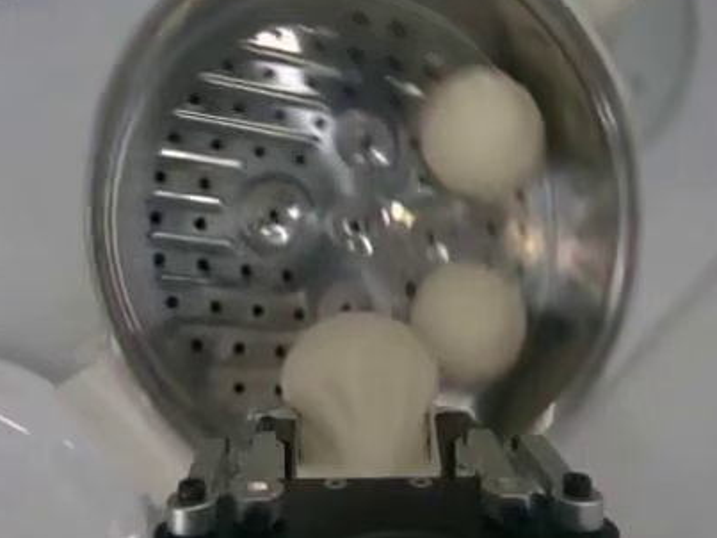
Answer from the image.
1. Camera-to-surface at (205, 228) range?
I'd say 0.334 m.
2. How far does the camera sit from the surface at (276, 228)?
0.346 m or so.
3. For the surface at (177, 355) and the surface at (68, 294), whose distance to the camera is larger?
The surface at (68, 294) is further.
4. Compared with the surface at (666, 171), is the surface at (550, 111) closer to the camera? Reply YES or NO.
YES
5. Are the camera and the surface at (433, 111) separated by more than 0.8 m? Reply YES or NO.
NO
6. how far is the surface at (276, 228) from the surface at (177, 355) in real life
About 0.092 m, straight-line.
